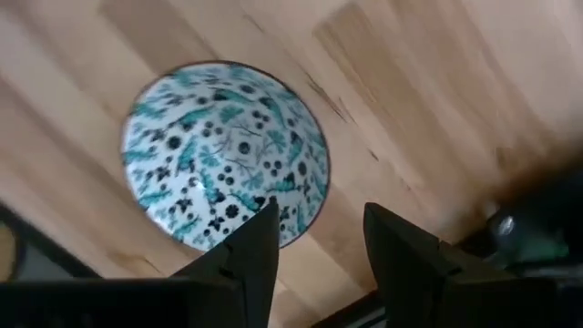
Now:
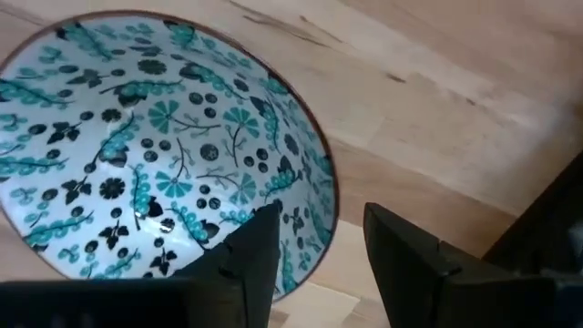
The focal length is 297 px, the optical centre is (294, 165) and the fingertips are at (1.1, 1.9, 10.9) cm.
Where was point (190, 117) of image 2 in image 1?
[246, 122]
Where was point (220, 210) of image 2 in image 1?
[231, 186]
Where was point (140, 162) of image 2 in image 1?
[197, 134]
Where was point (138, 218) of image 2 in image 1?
[179, 169]
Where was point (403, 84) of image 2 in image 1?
[376, 161]
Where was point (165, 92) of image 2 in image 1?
[240, 102]
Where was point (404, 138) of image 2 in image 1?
[364, 192]
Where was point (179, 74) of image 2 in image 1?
[258, 99]
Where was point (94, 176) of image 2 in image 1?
[169, 131]
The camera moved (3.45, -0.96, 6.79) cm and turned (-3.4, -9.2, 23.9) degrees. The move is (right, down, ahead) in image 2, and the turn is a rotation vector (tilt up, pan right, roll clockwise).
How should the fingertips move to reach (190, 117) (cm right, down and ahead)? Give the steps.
In image 1: (246, 122)
Lens distortion: small
Without the rotation = (246, 122) rotated by (3.4, 9.2, -23.9) degrees = (276, 118)
Shift in x = 276 - 190 = 86 px
Pixels from centre = 276 - 294 = -18 px
Depth = (focal length × move right - pixels from centre × move ahead) / shift = (297 × 3.45 - (-18) × 6.79) / 86 = (1024.65 - (-122.22)) / 86 = 1146.87 / 86 = 13.3 cm
Right of the camera = (x - centre x) × depth / focal length = (190 - 294) × 13.3 / 297 = -4.7 cm
Down from the camera = (y - centre y) × depth / focal length = (117 - 165) × 13.3 / 297 = -2.1 cm
Offset = (right, down, depth) - fingertips = (-4.7, -2.1, 13.3) - (1.1, 1.9, 10.9) = (-5.8, -4.0, 2.4) cm
Is that point where the fingertips would close? no
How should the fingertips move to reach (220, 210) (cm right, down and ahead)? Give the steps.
In image 1: (231, 186)
Lens distortion: small
Without the rotation = (231, 186) rotated by (3.4, 9.2, -23.9) degrees = (288, 182)
Shift in x = 288 - 220 = 68 px
Pixels from centre = 288 - 294 = -6 px
Depth = (focal length × move right - pixels from centre × move ahead) / shift = (297 × 3.45 - (-6) × 6.79) / 68 = (1024.65 - (-40.74)) / 68 = 1065.39 / 68 = 15.7 cm
Right of the camera = (x - centre x) × depth / focal length = (220 - 294) × 15.7 / 297 = -3.9 cm
Down from the camera = (y - centre y) × depth / focal length = (210 - 165) × 15.7 / 297 = 2.4 cm
Offset = (right, down, depth) - fingertips = (-3.9, 2.4, 15.7) - (1.1, 1.9, 10.9) = (-5.0, 0.5, 4.8) cm
Is that point where the fingertips would close? no
